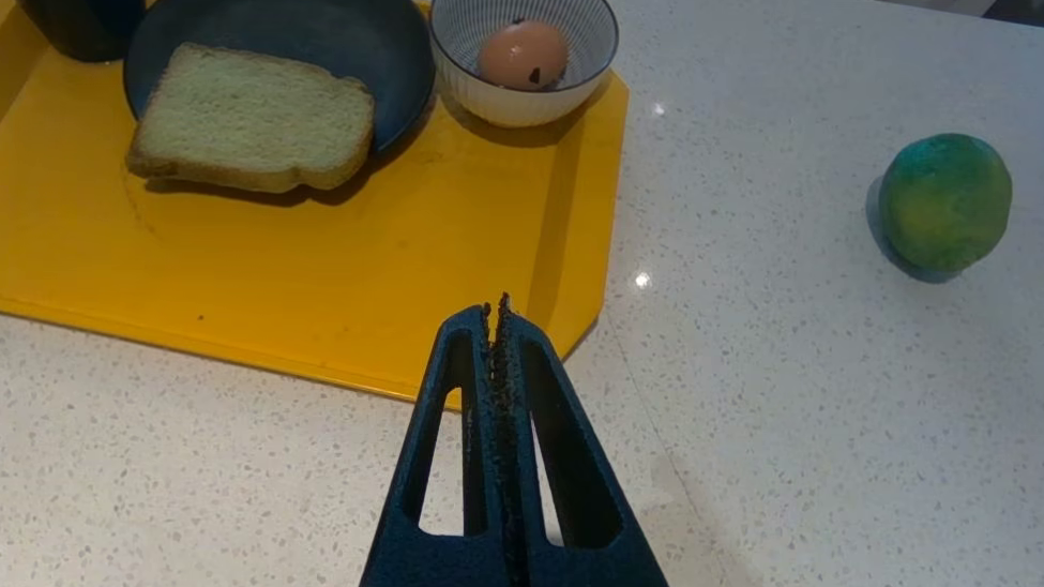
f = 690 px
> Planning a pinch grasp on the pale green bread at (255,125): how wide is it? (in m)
About 0.14 m.
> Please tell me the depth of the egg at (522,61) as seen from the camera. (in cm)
About 43 cm.
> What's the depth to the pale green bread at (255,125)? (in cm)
About 41 cm.
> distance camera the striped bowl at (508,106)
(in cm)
About 40 cm.
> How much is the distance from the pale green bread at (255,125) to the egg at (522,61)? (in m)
About 0.17 m.
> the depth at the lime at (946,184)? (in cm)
About 38 cm.
